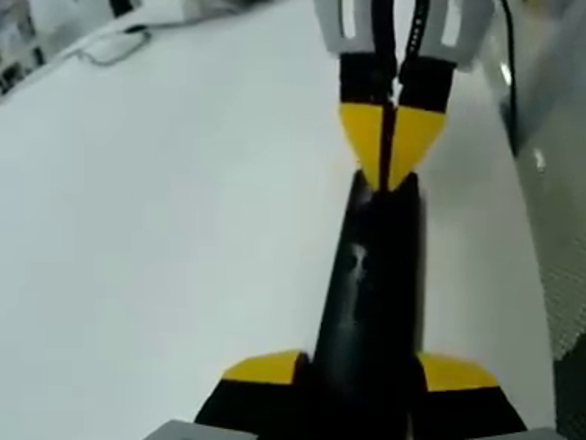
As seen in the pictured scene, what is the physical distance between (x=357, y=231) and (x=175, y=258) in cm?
10.5

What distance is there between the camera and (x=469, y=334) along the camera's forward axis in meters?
0.124

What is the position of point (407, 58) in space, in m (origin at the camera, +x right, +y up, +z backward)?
(0.046, 0.068, -0.120)

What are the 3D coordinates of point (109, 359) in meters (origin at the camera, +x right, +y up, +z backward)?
(-0.101, -0.074, -0.145)

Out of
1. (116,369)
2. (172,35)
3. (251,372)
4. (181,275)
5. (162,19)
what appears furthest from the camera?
(162,19)

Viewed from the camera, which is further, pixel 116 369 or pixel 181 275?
pixel 181 275

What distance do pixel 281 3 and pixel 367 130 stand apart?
0.588 meters

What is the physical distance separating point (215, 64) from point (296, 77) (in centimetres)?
12.6

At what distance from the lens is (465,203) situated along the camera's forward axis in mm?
172

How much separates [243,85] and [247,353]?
263 mm

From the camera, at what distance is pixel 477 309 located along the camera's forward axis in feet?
0.428

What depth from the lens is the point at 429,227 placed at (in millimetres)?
167

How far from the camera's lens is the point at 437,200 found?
0.583 feet

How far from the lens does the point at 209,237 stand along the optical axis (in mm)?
189

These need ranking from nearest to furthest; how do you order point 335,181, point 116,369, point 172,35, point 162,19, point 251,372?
point 251,372 < point 116,369 < point 335,181 < point 172,35 < point 162,19

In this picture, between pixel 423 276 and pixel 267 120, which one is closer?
pixel 423 276

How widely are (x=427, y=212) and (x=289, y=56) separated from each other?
270mm

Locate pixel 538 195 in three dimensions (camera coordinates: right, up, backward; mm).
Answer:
(179, 15, -193)

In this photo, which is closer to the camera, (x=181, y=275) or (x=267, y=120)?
(x=181, y=275)

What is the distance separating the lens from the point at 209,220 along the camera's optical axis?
197 mm

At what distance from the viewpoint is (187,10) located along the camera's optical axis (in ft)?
1.849

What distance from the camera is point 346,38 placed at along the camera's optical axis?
0.124 m

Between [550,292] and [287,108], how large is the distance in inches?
9.67
